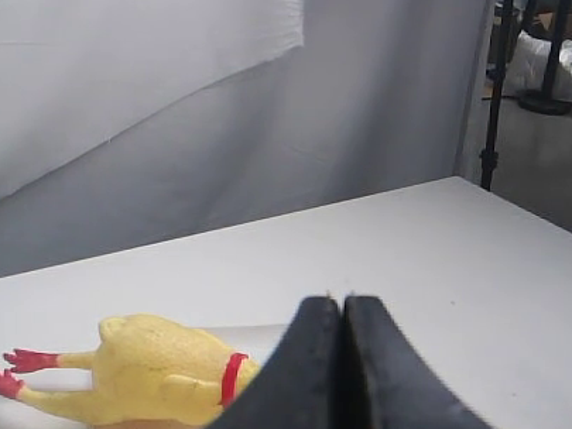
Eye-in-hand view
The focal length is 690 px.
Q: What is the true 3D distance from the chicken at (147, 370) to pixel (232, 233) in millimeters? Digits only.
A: 404
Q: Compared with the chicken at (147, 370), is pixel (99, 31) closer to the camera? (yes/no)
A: No.
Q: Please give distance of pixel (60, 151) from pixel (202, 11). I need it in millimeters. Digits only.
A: 293
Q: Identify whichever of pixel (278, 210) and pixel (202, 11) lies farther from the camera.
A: pixel (278, 210)
